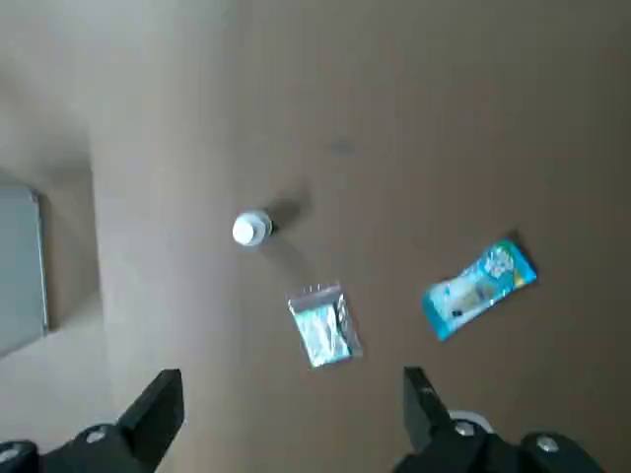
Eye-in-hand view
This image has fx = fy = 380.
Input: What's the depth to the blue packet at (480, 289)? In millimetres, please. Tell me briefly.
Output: That's 582 mm.
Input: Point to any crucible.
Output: I can't spot any crucible.
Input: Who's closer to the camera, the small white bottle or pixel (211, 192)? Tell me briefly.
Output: Closer: the small white bottle
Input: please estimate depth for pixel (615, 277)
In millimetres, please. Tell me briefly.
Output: Close to 578 mm.
